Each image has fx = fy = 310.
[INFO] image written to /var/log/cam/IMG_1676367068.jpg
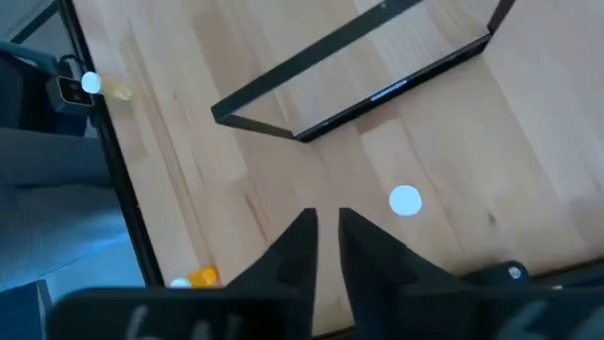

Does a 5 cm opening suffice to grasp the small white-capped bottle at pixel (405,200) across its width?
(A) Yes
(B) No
(A) Yes

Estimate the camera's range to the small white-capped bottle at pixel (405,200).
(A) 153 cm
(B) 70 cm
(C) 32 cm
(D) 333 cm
(C) 32 cm

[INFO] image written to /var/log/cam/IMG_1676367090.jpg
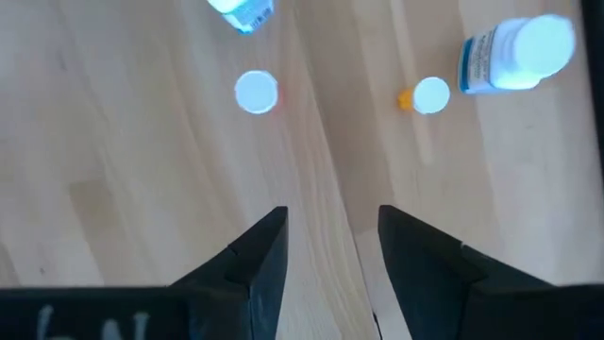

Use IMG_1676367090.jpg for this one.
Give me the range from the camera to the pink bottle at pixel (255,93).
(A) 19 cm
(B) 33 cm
(A) 19 cm

